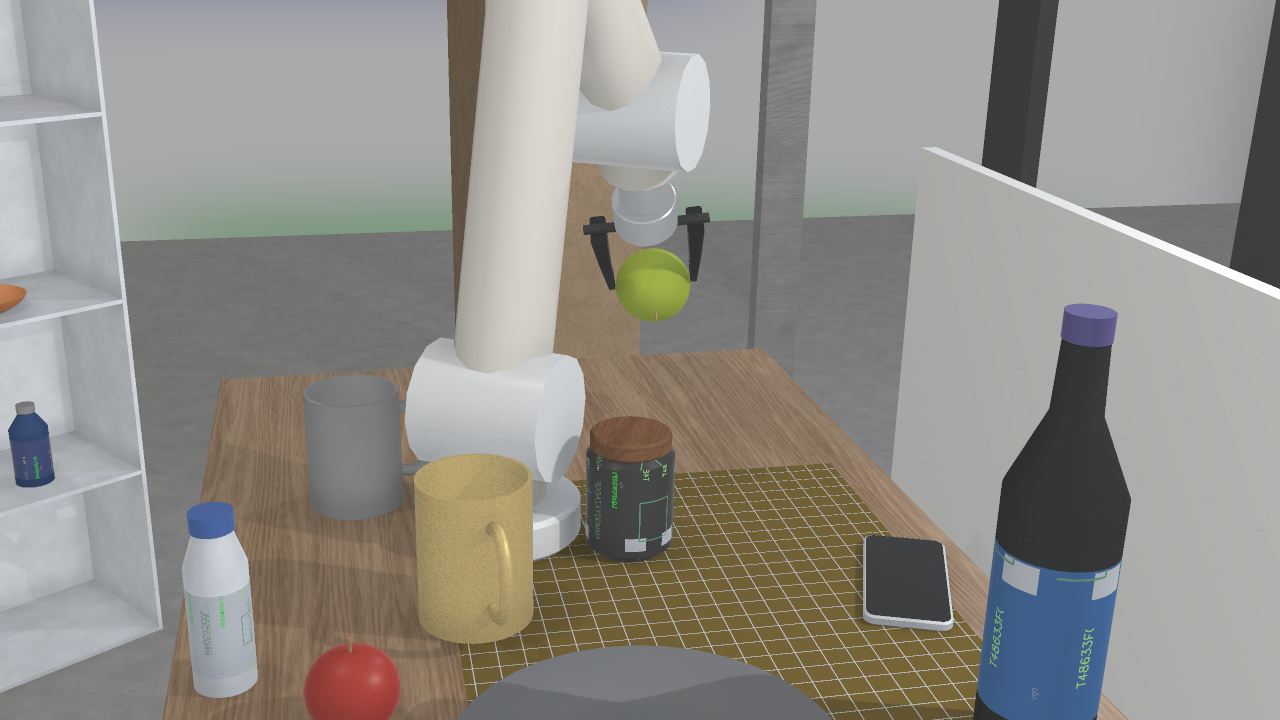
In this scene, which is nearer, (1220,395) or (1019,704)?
(1019,704)

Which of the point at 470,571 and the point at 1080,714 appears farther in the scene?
the point at 470,571

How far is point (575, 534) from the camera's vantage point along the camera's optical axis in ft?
3.731

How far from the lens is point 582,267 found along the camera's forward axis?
9.137 feet

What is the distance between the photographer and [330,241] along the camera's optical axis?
17.090 ft

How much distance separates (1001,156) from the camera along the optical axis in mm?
3820

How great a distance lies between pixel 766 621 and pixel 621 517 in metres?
0.149

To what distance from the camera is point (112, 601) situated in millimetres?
2553

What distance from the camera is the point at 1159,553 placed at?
1191mm

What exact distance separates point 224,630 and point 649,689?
29.1 cm

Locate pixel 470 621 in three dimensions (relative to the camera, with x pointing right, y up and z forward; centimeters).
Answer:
(-12.4, -19.2, 97.6)

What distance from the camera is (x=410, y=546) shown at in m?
1.127

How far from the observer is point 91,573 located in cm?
262.7

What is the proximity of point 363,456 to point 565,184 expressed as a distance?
296 mm

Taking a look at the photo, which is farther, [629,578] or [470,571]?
[629,578]

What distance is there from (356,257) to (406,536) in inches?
156.71

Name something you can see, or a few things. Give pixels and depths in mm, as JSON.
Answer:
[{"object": "jar", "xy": [630, 488], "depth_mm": 1080}, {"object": "mug", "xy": [474, 547], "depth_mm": 957}]

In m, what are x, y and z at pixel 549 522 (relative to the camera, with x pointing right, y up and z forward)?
(-0.075, -0.135, 1.101)
